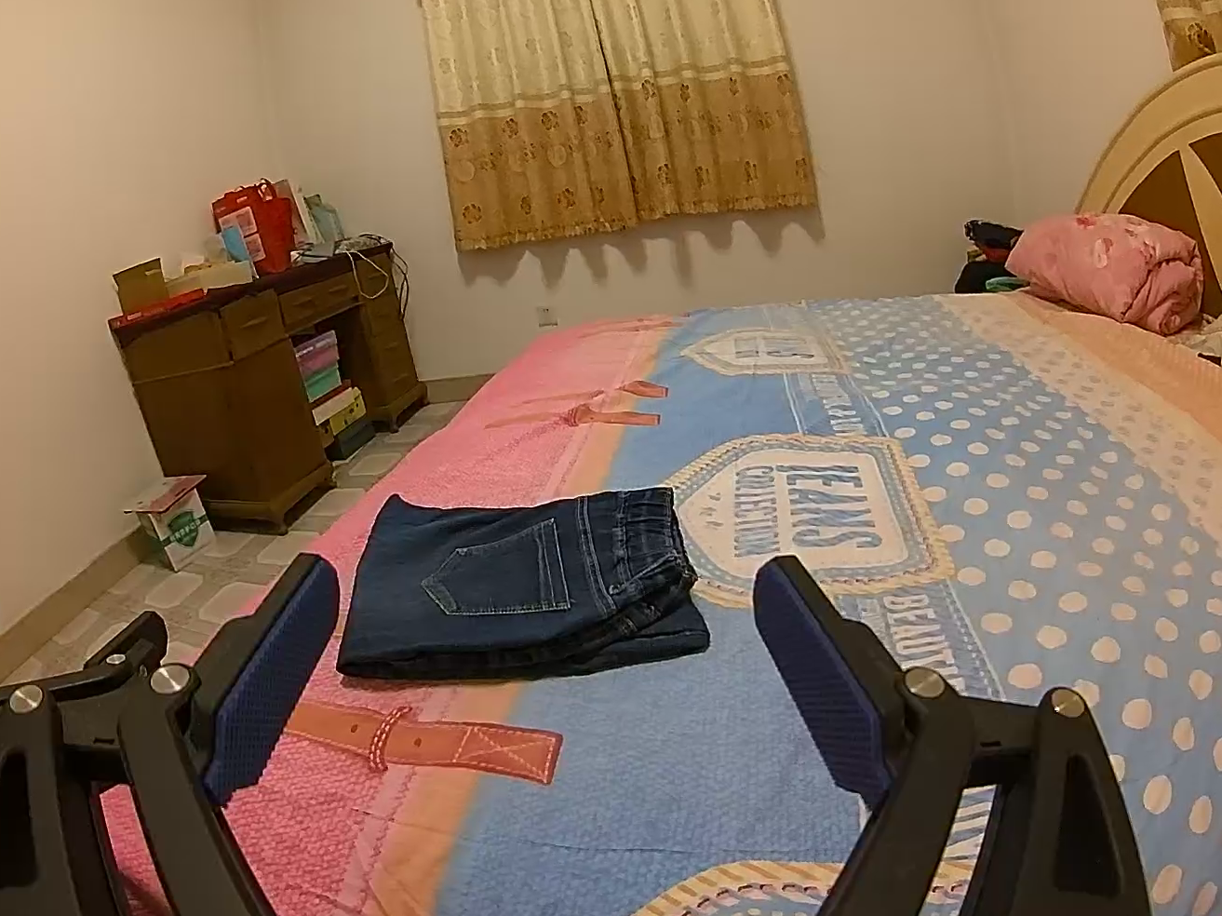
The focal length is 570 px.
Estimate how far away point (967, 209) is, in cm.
175.7
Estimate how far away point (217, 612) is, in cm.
130.7
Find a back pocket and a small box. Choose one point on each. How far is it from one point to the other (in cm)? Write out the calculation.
Back pocket: at (514, 574), depth ≈ 51.0 cm
Small box: at (172, 516), depth ≈ 155.5 cm
Offset in the image plane ≈ 120.1 cm
Depth offset = 155.5 - 51.0 = 104.5 cm
Straight-line distance = √(offset in the image plane² + depth offset²) = √(120.1² + 104.5²) = 159.2 cm
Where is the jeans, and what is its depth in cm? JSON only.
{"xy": [581, 583], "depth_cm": 49.4}
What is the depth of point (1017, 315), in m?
1.032
